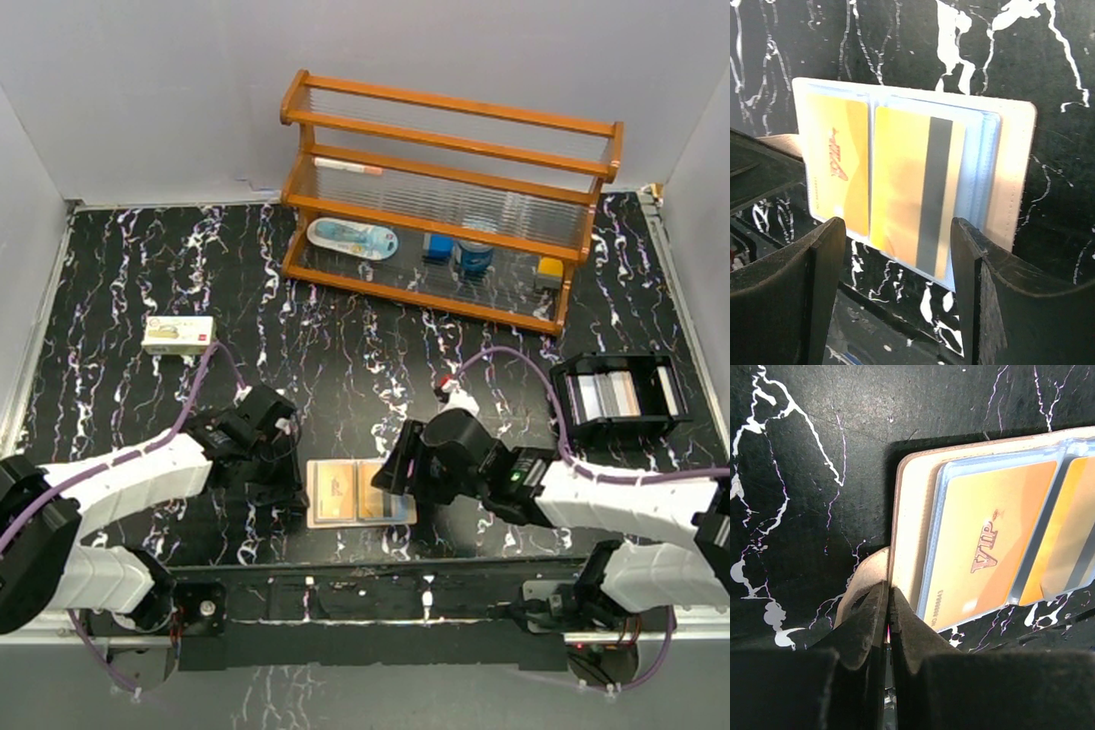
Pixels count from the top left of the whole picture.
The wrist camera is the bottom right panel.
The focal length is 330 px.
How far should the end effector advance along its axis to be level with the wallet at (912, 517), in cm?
About 0.7cm
